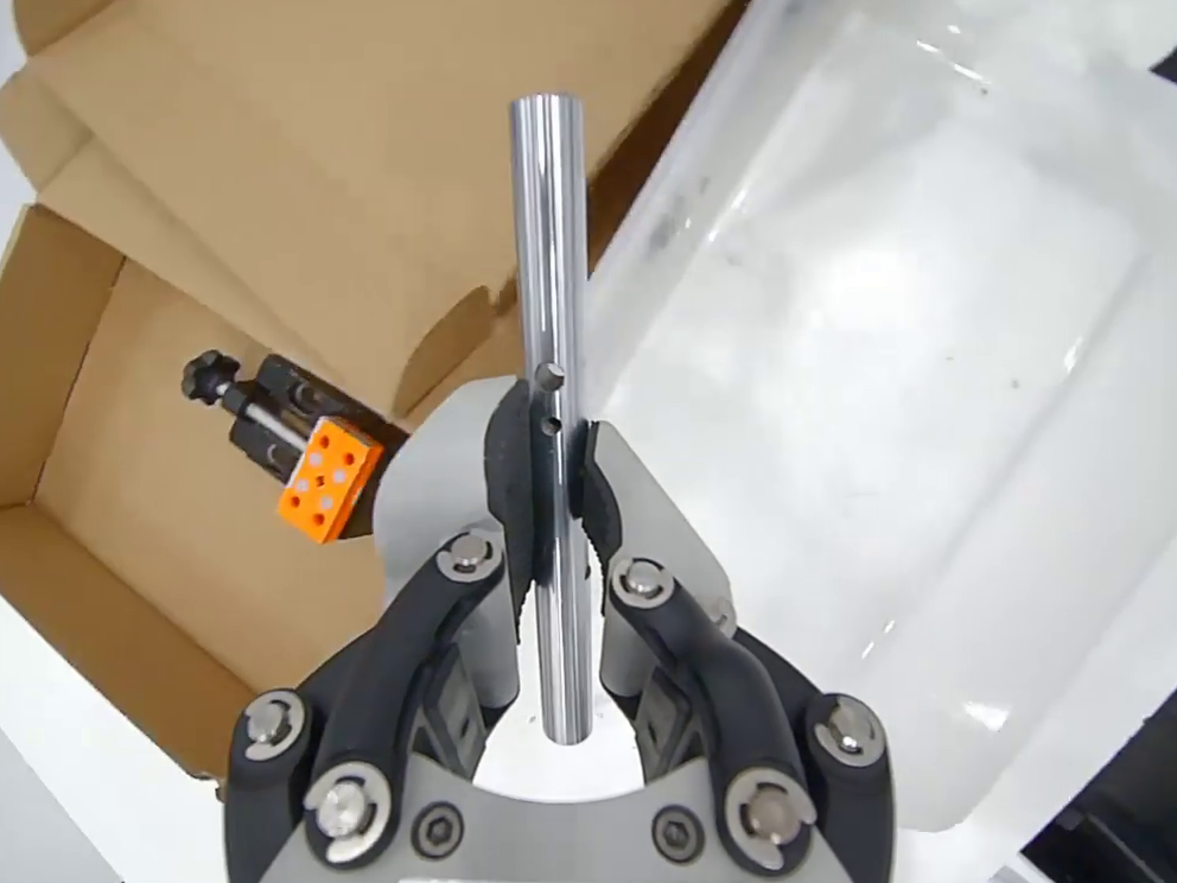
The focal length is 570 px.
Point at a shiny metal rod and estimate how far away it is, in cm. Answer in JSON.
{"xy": [552, 272], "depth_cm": 11.7}
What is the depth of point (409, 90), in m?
0.254
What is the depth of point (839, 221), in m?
0.262
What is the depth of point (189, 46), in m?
0.289
